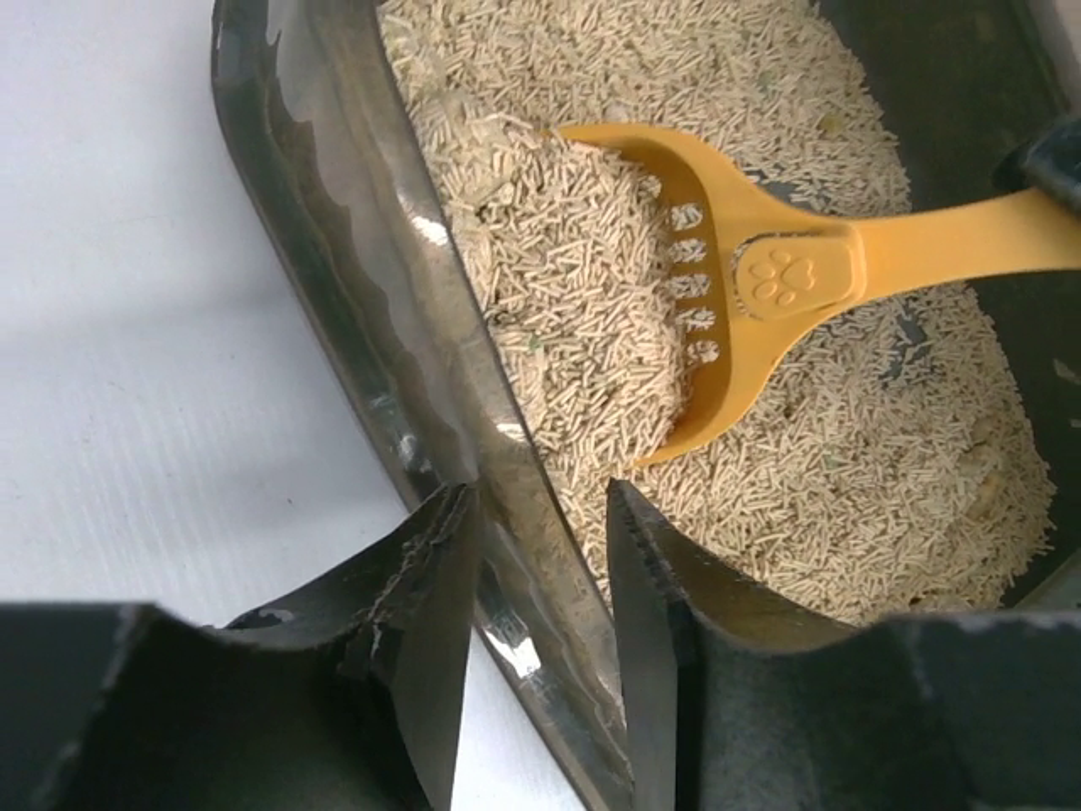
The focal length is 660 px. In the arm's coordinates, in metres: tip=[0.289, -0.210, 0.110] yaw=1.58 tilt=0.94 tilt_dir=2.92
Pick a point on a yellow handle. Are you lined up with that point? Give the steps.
Yellow handle: pixel (1019, 232)
Going straight down, the gripper lands at: (541, 492)
Gap right in the picture: about 0.108 m
Gap up in the picture: about 0.061 m
Picture right, in the arm's axes = (cos(yaw), sin(yaw)) = (cos(1.58), sin(1.58)) = (-0.009, 1.000)
Picture up, in the arm's axes = (-sin(yaw), cos(yaw)) = (-1.000, -0.009)
Move = gap right * picture right + gap up * picture up = 0.108 * (-0.009, 1.000) + 0.061 * (-1.000, -0.009) = (-0.062, 0.107) m
Target = tip + move = (0.289, -0.210) + (-0.062, 0.107) = (0.227, -0.103) m
Distance to move = sqrt((-0.062)^2 + 0.107^2) = 0.124 m
Lined up (within 0.02 m)? 0.124 >= 0.02, so no
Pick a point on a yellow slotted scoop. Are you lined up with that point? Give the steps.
Yellow slotted scoop: pixel (786, 269)
Going straight down, the gripper lands at: (541, 492)
Gap right in the picture: about 0.068 m
Gap up in the picture: about 0.056 m
Picture right, in the arm's axes = (cos(yaw), sin(yaw)) = (cos(1.58), sin(1.58)) = (-0.009, 1.000)
Picture up, in the arm's axes = (-sin(yaw), cos(yaw)) = (-1.000, -0.009)
Move = gap right * picture right + gap up * picture up = 0.068 * (-0.009, 1.000) + 0.056 * (-1.000, -0.009) = (-0.057, 0.067) m
Target = tip + move = (0.289, -0.210) + (-0.057, 0.067) = (0.232, -0.143) m
Distance to move = sqrt((-0.057)^2 + 0.067^2) = 0.088 m
Lined up (within 0.02 m)? 0.088 >= 0.02, so no
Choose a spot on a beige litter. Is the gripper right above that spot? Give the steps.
Beige litter: pixel (880, 485)
Going straight down, the gripper lands at: (541, 492)
Gap right in the picture: about 0.155 m
Gap up in the picture: about -0.006 m
Picture right, in the arm's axes = (cos(yaw), sin(yaw)) = (cos(1.58), sin(1.58)) = (-0.009, 1.000)
Picture up, in the arm's axes = (-sin(yaw), cos(yaw)) = (-1.000, -0.009)
Move = gap right * picture right + gap up * picture up = 0.155 * (-0.009, 1.000) + (-0.006) * (-1.000, -0.009) = (0.005, 0.155) m
Target = tip + move = (0.289, -0.210) + (0.005, 0.155) = (0.294, -0.055) m
Distance to move = sqrt(0.005^2 + 0.155^2) = 0.155 m
Lined up (within 0.02 m)? 0.155 >= 0.02, so no
